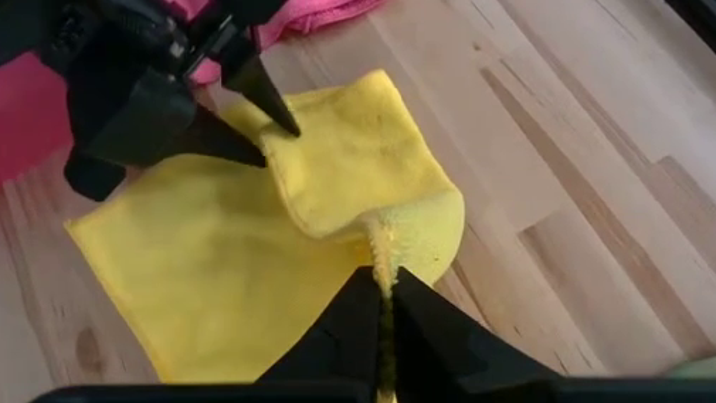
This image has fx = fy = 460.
**Question:** At what distance from the camera does the spot at column 21, row 352 appear? Roughly is fine. Say it as you would aloud.
**Answer:** Thirty-one centimetres

**Question:** Looking at this photo, what's the depth of the spot at column 12, row 305? Roughly is fine. Say it as you would aloud.
**Answer:** Thirty-two centimetres

**Question:** In this picture, how far from the camera is the spot at column 63, row 190? Roughly is fine. Say it as you would aloud.
**Answer:** Thirty-four centimetres

